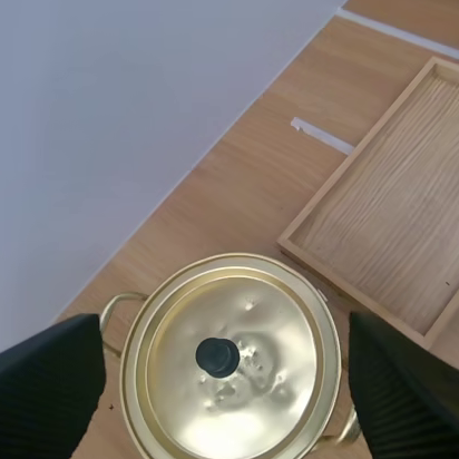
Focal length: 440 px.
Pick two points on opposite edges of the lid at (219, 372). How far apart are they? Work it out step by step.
Real span ≈ 16.8 cm
Edge pixels: (121, 372), (340, 372)
Span in pixels = 340 - 121 = 219 px
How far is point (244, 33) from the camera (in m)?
0.44
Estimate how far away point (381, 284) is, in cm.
38.2
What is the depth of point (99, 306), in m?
0.45
